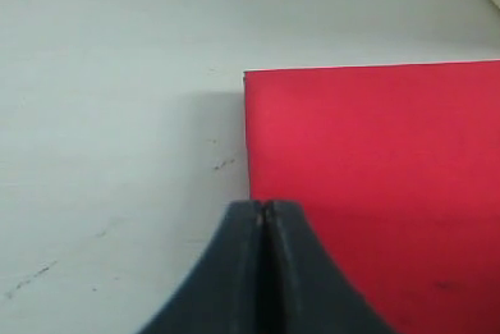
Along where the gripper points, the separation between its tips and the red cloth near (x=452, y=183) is 0.21 meters.
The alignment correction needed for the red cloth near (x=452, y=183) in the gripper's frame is 0.10 meters right and 0.10 meters down.
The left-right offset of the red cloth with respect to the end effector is 0.10 meters right.
